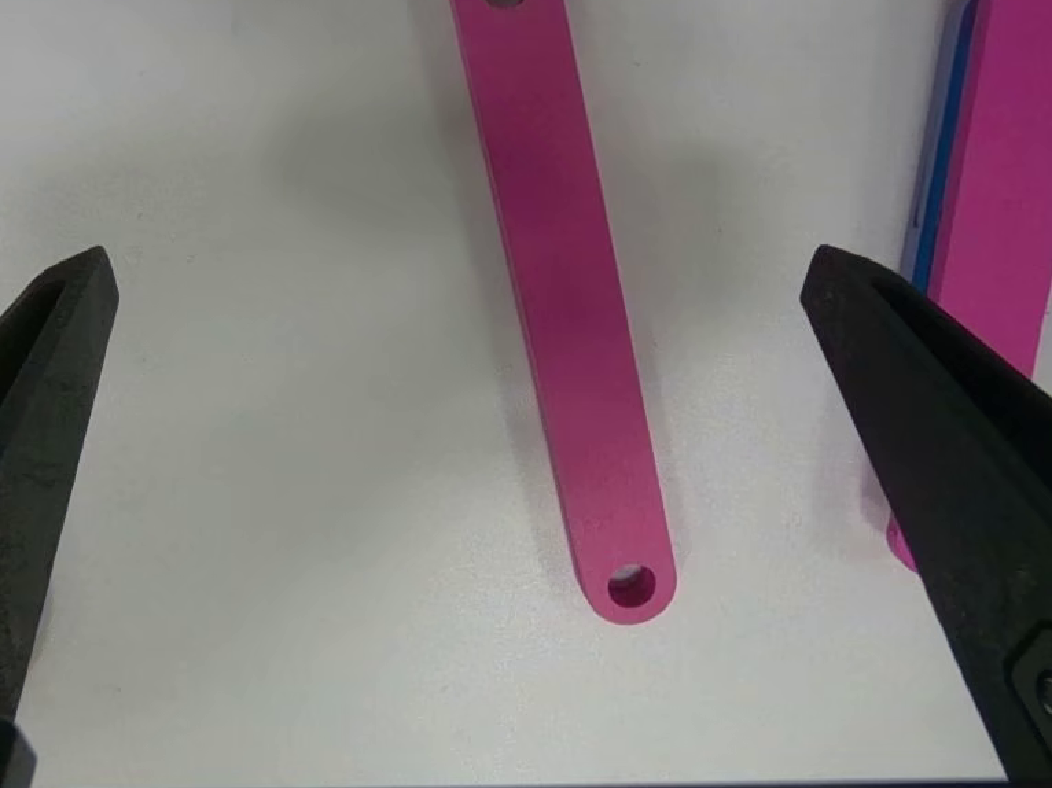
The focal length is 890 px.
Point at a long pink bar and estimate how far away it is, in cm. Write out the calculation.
Pixel: (512, 36)
Edges: (514, 285), (614, 265)
Apparent span = sqrt((614 - 514)**2 + (285 - 265)**2) = 102 px
Real span ~ 1.8 cm
Depth = focal length * real span / apparent span = 890 * 1.8 / 102 = 15.7 cm
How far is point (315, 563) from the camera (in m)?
0.17
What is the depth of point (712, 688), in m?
0.18
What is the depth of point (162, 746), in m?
0.18
